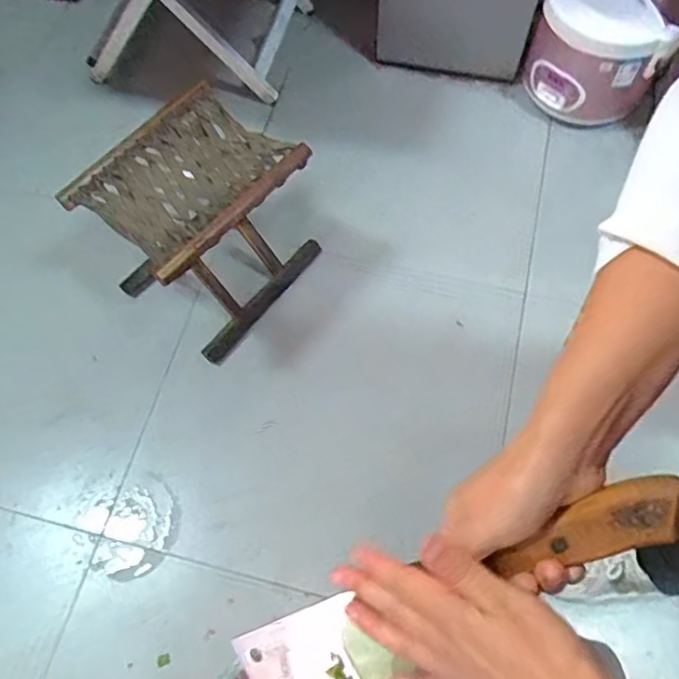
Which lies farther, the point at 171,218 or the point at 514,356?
the point at 514,356

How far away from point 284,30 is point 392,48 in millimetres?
237

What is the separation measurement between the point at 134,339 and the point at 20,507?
1.051ft

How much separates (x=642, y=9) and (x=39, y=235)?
3.901 ft

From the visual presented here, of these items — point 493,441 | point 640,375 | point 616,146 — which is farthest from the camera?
point 616,146

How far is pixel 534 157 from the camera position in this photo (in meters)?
1.25

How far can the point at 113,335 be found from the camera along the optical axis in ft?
3.50

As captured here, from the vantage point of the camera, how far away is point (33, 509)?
95.9 cm

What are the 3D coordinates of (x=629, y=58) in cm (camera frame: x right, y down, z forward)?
(53.2, -51.6, 111.6)

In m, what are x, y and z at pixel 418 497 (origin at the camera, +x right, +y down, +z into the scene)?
(0.128, 0.257, 0.988)

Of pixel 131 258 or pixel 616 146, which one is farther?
pixel 616 146

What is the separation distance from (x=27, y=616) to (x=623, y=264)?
3.127 ft

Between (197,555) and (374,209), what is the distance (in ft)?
2.35

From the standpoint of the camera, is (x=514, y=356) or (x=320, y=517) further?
(x=514, y=356)

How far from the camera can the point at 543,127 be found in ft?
4.15

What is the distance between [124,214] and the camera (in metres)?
0.85

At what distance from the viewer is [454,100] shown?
132.4 cm

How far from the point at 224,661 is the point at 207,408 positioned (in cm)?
38.0

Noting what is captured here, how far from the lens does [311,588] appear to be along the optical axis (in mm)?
905

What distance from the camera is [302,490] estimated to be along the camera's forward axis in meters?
0.99

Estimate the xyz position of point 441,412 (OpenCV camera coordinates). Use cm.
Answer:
(17.6, 12.6, 104.9)

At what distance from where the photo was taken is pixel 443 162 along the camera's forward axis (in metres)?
1.30

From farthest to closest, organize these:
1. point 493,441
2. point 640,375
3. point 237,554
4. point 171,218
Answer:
point 493,441
point 237,554
point 171,218
point 640,375
